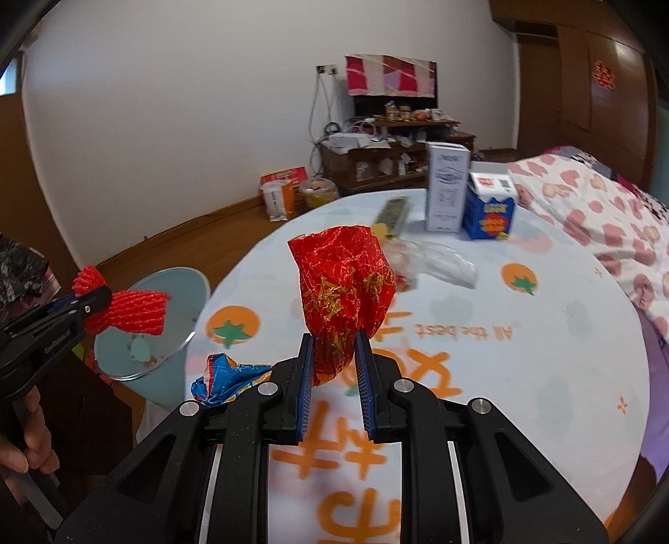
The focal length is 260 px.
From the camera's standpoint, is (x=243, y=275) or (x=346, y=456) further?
(x=243, y=275)

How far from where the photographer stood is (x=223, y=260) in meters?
1.491

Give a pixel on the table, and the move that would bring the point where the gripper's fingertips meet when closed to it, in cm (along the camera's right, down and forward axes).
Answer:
(544, 356), offset (20.9, 4.4, 5.0)

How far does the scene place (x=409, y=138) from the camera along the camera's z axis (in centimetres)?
184.1

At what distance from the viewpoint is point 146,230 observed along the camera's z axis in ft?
5.630

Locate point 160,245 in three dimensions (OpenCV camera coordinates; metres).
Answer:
(-1.386, -0.238, 1.765)

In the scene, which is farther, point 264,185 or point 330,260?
point 264,185

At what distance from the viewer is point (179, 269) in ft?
1.240

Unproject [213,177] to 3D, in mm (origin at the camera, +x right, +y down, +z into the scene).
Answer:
(-909, -754, 1765)

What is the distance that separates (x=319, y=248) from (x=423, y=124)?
2.098 meters

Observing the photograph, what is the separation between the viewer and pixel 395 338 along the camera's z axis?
9.23 inches

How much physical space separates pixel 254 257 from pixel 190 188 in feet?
5.934

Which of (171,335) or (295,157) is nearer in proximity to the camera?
(171,335)

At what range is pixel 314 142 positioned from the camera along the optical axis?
1.939m

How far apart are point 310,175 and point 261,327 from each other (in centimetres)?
205.4

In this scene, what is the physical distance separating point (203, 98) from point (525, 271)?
6.725 feet

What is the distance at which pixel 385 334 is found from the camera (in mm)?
239

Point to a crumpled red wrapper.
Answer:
[343, 293]

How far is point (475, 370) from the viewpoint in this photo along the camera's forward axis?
19.2cm
